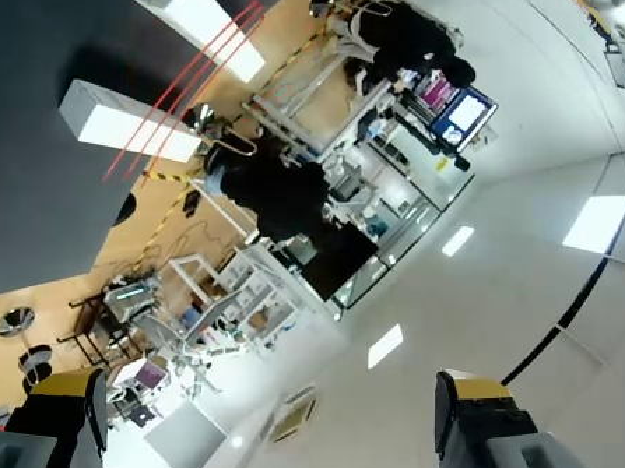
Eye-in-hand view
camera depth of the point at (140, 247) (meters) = 2.3
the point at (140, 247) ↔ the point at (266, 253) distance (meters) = 3.1
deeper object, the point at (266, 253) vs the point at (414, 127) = point at (266, 253)
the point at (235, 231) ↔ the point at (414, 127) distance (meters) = 2.8
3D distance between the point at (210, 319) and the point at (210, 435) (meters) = 3.7
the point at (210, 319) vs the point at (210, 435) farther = point at (210, 435)
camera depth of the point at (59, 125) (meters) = 0.3
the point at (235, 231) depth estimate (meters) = 4.2
